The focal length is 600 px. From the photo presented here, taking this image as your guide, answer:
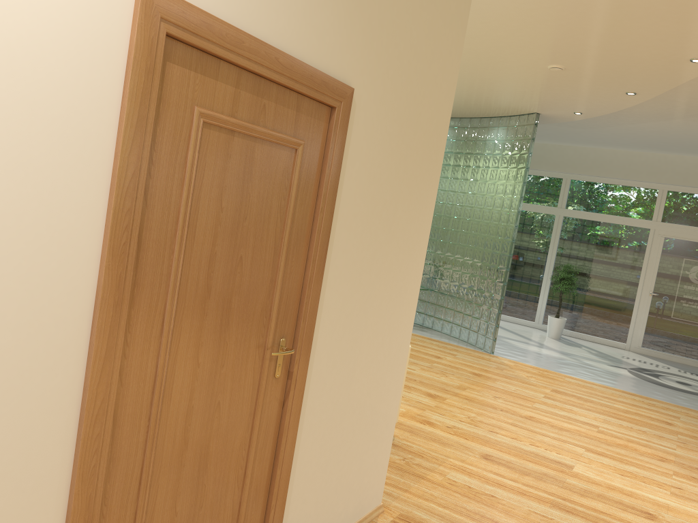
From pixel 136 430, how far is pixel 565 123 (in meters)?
8.89

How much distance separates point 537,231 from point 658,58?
6715 millimetres

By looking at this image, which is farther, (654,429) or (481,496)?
(654,429)

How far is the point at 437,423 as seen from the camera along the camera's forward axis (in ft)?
16.7

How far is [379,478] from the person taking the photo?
3.33 m

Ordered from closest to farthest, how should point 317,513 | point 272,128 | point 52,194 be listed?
point 52,194 → point 272,128 → point 317,513

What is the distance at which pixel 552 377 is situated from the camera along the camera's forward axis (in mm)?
7597

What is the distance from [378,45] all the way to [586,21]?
9.32ft

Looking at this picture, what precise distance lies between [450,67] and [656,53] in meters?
2.87

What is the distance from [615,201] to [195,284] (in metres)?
10.6

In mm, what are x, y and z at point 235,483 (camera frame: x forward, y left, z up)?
(2207, 414, -810)

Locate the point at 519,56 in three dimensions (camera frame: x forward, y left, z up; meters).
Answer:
(5.75, -1.62, 1.95)

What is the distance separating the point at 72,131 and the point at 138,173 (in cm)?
20

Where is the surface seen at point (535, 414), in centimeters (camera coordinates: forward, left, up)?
(586, -181, -148)

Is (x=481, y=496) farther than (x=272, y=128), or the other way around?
(x=481, y=496)

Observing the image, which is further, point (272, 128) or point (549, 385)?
point (549, 385)

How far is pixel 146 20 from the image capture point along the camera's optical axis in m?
1.48

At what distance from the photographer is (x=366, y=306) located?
9.22 feet

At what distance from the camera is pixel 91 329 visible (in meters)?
1.54

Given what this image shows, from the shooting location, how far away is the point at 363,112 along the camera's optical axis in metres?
2.47

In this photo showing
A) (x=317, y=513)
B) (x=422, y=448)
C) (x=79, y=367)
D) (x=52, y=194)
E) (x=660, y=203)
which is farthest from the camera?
(x=660, y=203)

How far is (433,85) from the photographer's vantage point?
9.77ft

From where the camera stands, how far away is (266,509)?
2416mm
